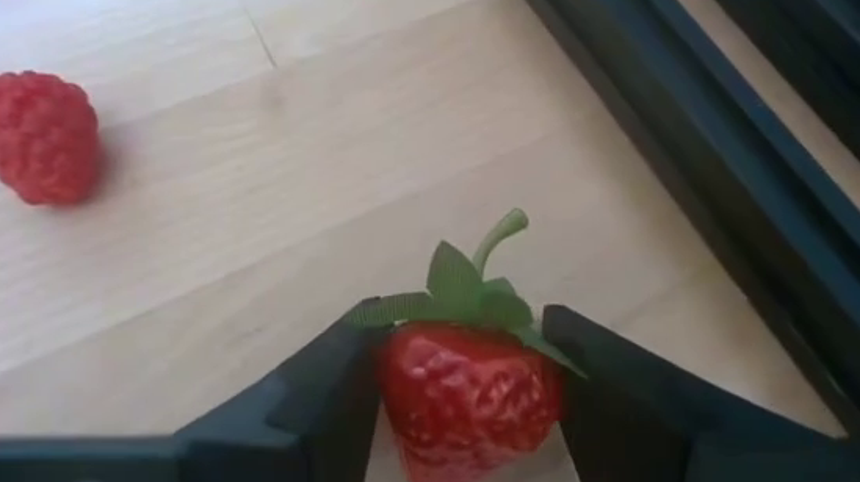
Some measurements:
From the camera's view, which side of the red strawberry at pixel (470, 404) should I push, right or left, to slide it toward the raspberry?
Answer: right
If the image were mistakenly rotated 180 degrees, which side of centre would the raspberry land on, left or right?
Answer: right
